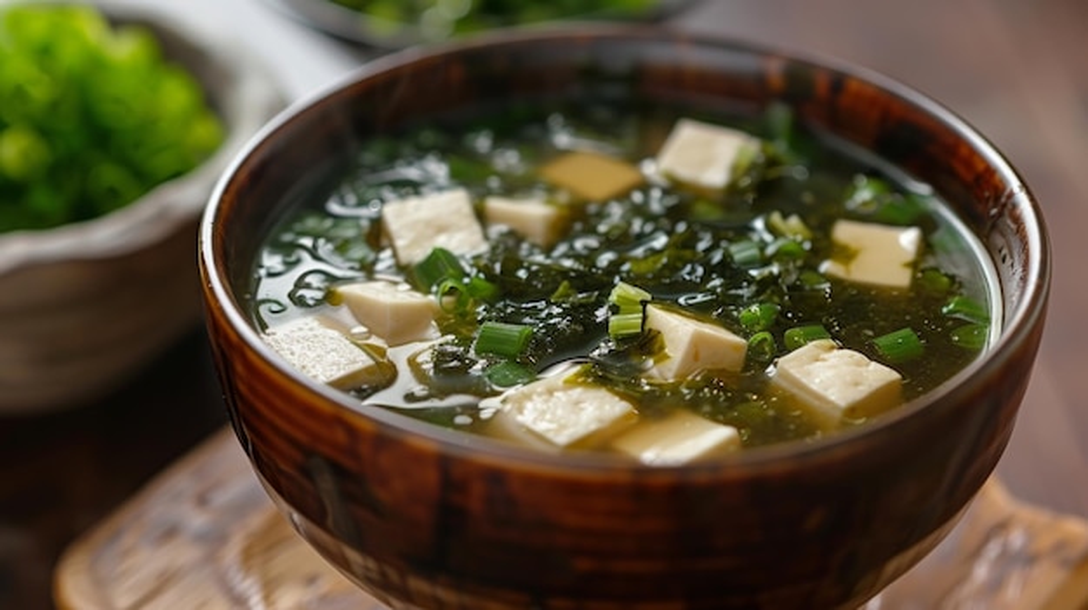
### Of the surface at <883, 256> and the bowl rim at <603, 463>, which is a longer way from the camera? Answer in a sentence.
The farther one is the surface at <883, 256>.

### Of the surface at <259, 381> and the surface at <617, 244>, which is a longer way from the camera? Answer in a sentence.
The farther one is the surface at <617, 244>.

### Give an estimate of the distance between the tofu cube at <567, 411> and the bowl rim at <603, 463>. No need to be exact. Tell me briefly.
Best guess: 0.03 m.

